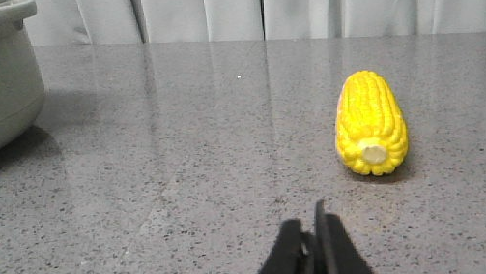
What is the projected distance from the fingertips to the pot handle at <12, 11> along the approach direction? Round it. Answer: I'd say 25 cm.
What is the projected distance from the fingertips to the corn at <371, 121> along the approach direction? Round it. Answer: I'd say 21 cm.
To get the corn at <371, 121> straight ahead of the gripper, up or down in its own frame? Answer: In the gripper's frame, pointing straight at the corn at <371, 121> requires the gripper to move down.
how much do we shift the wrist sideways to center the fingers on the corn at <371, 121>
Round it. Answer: For the corn at <371, 121>: 4 cm to the right.
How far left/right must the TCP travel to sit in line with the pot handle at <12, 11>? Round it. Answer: 21 cm to the left, approximately.
